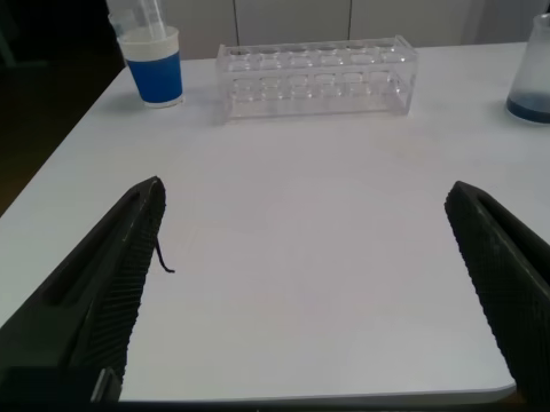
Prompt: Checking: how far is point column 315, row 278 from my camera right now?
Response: 27.8 cm

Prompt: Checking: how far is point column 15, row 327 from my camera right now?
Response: 6.9 cm

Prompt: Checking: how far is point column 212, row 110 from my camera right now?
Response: 50.1 cm

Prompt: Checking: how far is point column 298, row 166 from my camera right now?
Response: 39.1 cm

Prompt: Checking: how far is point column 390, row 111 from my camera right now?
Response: 47.4 cm

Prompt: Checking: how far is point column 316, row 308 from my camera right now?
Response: 25.9 cm

